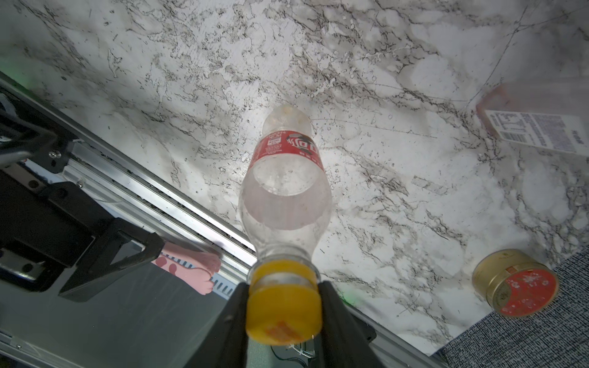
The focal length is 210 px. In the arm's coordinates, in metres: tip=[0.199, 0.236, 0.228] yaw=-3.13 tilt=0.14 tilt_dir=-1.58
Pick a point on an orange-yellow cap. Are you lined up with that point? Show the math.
Orange-yellow cap: at (284, 312)
Spot straight below the gripper: (288, 296)
Gap right in the picture ≈ -0.001 m
Gap up in the picture ≈ 0.016 m (measured parallel to the ground, though from here the point appears below the landing spot)
Picture right, in the arm's axes = (cos(yaw), sin(yaw)) = (cos(-3.13), sin(-3.13)) = (-1.000, -0.012)
Picture up, in the arm's axes = (-sin(yaw), cos(yaw)) = (0.012, -1.000)
Move = gap right × picture right + gap up × picture up = -0.001 × (-1.000, -0.012) + 0.016 × (0.012, -1.000) = (0.001, -0.016) m
New position = tip + move = (0.199, 0.236) + (0.001, -0.016) = (0.200, 0.220) m
Distance to move = √(0.001² + (-0.016)²) = 0.016 m
Lined up (within 0.02 m)? 0.016 < 0.02, so yes
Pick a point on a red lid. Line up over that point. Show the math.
Red lid: at (514, 284)
Spot straight below the gripper: (288, 296)
Gap right in the picture ≈ 0.350 m
Gap up in the picture ≈ -0.163 m (measured parallel to the ground, though from here the point appears above the landing spot)
Picture right, in the arm's axes = (cos(yaw), sin(yaw)) = (cos(-3.13), sin(-3.13)) = (-1.000, -0.012)
Picture up, in the arm's axes = (-sin(yaw), cos(yaw)) = (0.012, -1.000)
Move = gap right × picture right + gap up × picture up = 0.350 × (-1.000, -0.012) + (-0.163) × (0.012, -1.000) = (-0.352, 0.159) m
New position = tip + move = (0.199, 0.236) + (-0.352, 0.159) = (-0.153, 0.395) m
Distance to move = √((-0.352)² + 0.159²) = 0.386 m
Lined up before moving (within 0.02 m)? 0.386 ≥ 0.02, so no
